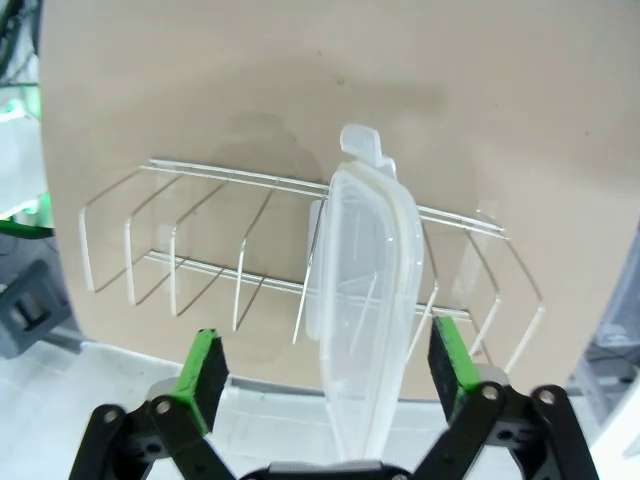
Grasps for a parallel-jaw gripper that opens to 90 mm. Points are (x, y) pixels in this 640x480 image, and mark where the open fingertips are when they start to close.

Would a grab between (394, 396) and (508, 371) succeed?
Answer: No

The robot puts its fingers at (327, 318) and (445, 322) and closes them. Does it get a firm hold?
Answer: Yes

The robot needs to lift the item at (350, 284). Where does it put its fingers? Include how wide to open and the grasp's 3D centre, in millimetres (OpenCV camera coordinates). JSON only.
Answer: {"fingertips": [[314, 411], [438, 369]], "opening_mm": 75, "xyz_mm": [29, 77, 184]}

